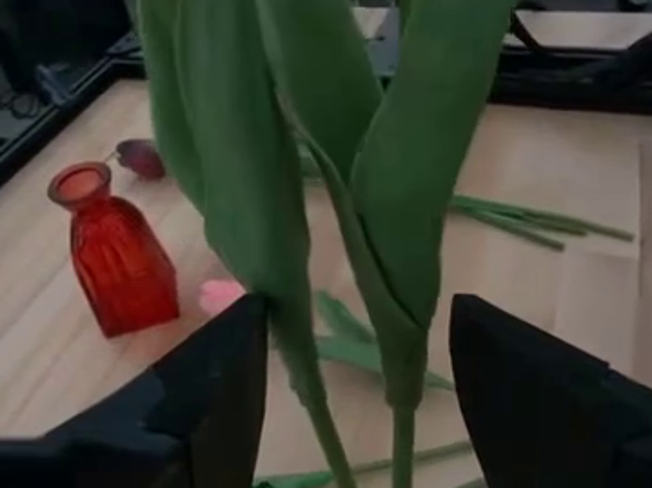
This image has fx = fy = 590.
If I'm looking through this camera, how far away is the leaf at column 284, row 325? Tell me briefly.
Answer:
The leaf at column 284, row 325 lies at roughly 11.8 centimetres from the camera.
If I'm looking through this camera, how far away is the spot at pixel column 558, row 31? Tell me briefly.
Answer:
The spot at pixel column 558, row 31 lies at roughly 56.8 centimetres from the camera.
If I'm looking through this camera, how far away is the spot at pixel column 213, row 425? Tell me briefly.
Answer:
The spot at pixel column 213, row 425 lies at roughly 6.7 centimetres from the camera.
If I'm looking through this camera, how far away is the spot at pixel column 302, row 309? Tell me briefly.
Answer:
The spot at pixel column 302, row 309 lies at roughly 11.8 centimetres from the camera.
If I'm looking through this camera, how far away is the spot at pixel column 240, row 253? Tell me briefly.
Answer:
The spot at pixel column 240, row 253 lies at roughly 11.4 centimetres from the camera.
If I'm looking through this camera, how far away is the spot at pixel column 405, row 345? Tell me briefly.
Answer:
The spot at pixel column 405, row 345 lies at roughly 11.0 centimetres from the camera.
